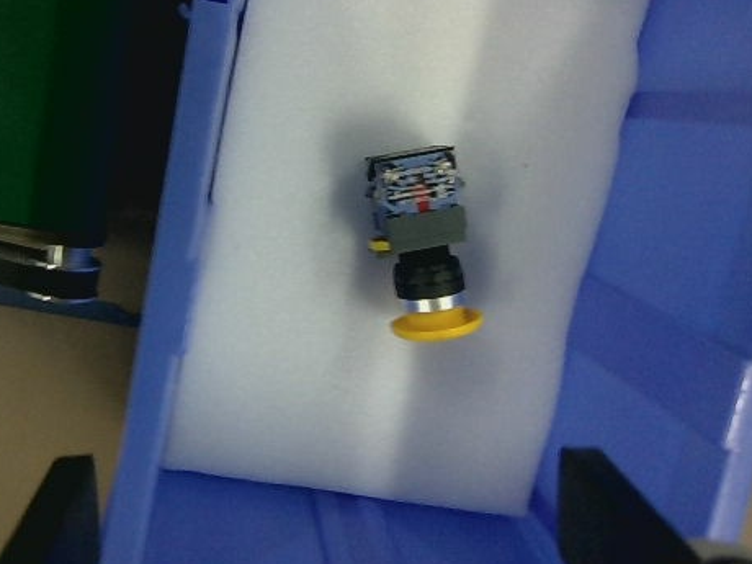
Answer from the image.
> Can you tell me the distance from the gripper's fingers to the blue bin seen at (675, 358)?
18 centimeters
